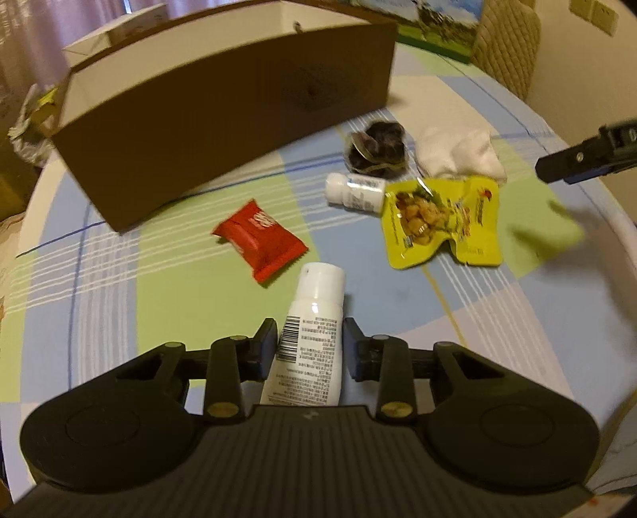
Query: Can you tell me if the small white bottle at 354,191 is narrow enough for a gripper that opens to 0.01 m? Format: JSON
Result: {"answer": false}
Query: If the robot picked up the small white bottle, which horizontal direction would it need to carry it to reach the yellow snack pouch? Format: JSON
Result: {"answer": "right"}
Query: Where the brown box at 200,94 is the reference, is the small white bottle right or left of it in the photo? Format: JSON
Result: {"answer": "right"}
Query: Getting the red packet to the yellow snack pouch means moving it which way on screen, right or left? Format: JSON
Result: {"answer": "right"}
